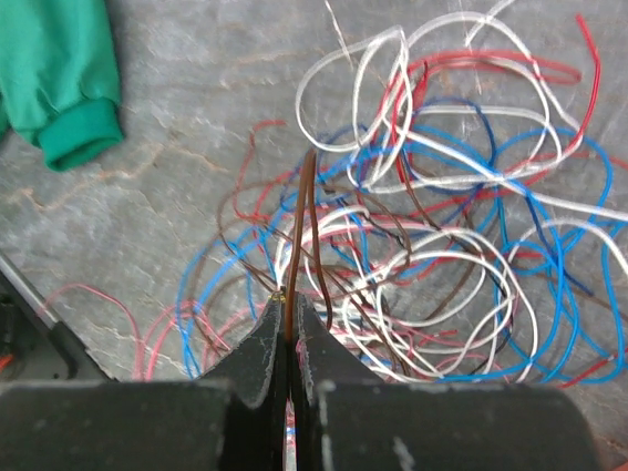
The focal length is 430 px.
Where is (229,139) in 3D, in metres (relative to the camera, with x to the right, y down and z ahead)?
(-0.066, -0.075, 0.336)

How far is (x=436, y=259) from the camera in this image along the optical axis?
258 millimetres

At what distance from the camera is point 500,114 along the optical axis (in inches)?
10.43

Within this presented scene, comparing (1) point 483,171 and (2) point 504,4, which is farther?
(2) point 504,4

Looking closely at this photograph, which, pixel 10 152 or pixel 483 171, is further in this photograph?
pixel 10 152

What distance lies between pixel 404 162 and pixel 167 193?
0.19 meters

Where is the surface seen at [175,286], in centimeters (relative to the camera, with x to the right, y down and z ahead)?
(-10.6, 3.9, 32.5)

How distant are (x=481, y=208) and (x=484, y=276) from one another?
40mm

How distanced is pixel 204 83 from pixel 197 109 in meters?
0.02

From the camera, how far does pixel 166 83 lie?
1.229ft

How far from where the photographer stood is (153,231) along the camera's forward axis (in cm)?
34.4

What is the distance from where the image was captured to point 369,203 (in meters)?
0.28

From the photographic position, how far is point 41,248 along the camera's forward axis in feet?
1.28

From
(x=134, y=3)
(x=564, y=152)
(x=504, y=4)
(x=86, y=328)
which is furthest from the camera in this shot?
(x=134, y=3)

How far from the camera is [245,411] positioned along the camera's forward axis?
0.130 ft

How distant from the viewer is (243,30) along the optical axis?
0.35 meters

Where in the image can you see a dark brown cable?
(297, 231)

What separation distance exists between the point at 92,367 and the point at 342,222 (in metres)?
0.23
